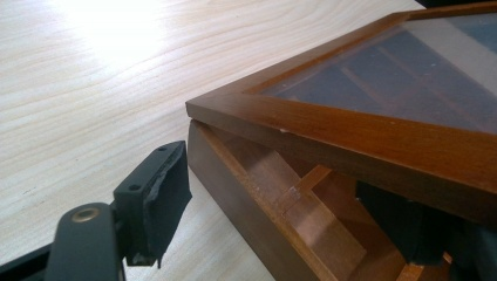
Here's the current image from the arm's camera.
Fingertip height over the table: 8 centimetres
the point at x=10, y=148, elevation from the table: 0 centimetres
